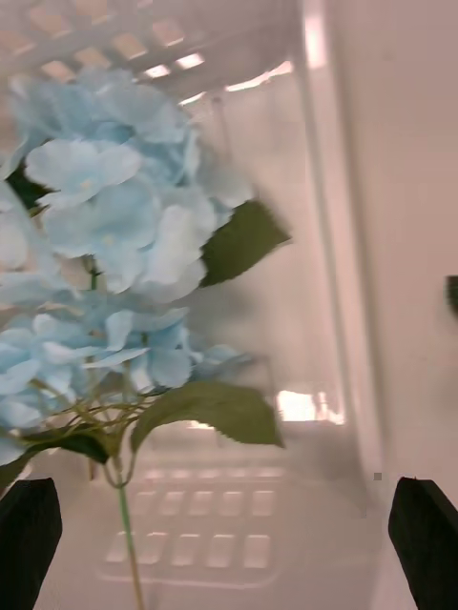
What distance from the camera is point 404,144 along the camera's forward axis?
0.764ft

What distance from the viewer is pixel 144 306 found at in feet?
0.690

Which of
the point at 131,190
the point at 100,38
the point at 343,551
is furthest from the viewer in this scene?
the point at 343,551

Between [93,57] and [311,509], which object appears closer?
[93,57]

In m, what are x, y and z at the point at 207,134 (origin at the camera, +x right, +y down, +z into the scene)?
(-0.013, -0.117, 0.255)

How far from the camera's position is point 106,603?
232 millimetres

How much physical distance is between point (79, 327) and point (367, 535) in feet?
0.738

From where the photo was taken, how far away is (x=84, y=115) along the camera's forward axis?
6.81 inches

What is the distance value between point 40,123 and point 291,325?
197 millimetres

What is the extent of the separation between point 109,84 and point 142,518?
29.7 centimetres

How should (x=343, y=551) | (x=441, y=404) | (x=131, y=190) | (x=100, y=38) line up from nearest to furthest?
(x=131, y=190), (x=100, y=38), (x=343, y=551), (x=441, y=404)

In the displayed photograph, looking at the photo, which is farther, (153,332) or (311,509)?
(311,509)

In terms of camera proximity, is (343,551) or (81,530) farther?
(81,530)

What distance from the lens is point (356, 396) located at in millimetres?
260

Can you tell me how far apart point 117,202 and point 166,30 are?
119 millimetres

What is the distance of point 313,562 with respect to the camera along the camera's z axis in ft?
0.759

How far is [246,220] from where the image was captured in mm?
247

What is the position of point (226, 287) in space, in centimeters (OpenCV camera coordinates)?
(0.0, -1.3, 27.8)

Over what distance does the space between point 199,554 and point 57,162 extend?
0.258 m

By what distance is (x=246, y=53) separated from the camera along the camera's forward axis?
0.773 feet

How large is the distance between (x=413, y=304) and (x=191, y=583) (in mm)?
234

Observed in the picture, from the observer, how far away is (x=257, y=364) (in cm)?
28.8

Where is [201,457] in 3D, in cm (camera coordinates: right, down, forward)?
(-2.1, 12.8, 31.1)
